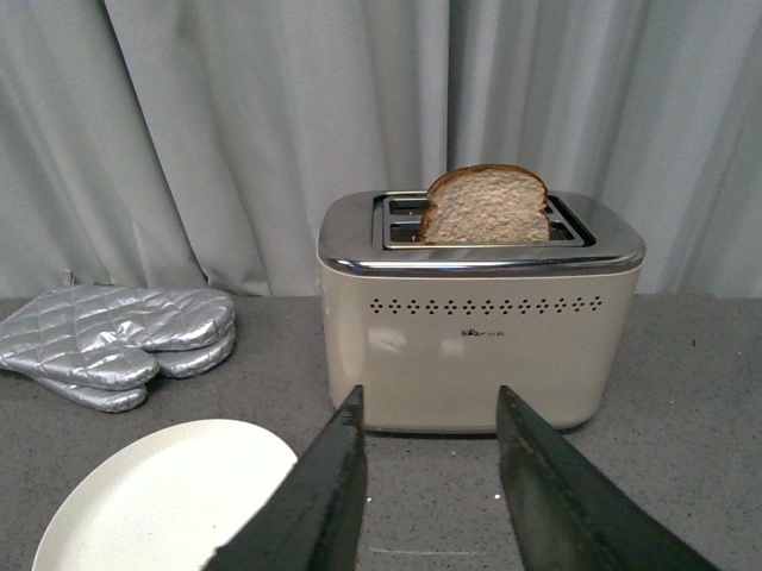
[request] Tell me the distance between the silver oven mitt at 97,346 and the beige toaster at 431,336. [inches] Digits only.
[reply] 14.3
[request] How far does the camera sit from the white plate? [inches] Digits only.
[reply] 15.0
